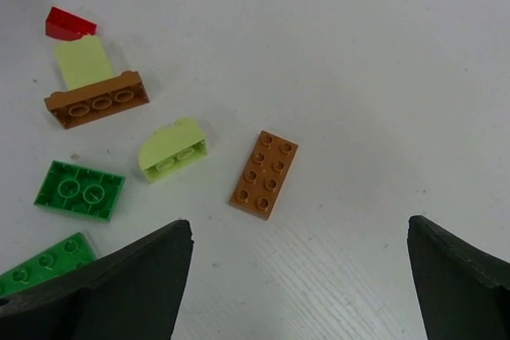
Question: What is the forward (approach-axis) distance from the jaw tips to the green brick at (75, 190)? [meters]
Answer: About 0.085 m.

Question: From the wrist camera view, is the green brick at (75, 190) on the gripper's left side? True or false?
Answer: True.

